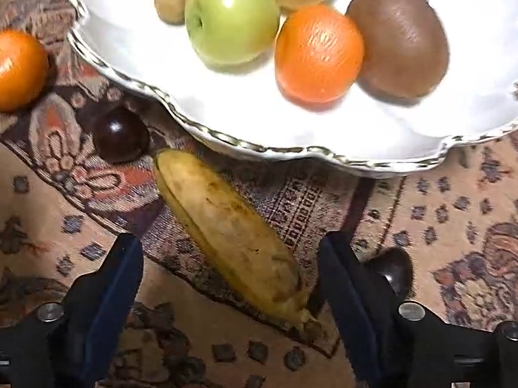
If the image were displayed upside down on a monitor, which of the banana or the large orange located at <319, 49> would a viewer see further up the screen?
the banana
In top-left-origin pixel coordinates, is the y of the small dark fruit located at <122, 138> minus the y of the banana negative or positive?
negative
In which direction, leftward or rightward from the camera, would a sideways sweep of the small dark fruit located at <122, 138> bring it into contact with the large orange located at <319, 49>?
rightward
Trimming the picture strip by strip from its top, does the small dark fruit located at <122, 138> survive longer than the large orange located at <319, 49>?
yes
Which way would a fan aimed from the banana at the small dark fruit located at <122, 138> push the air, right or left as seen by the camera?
left
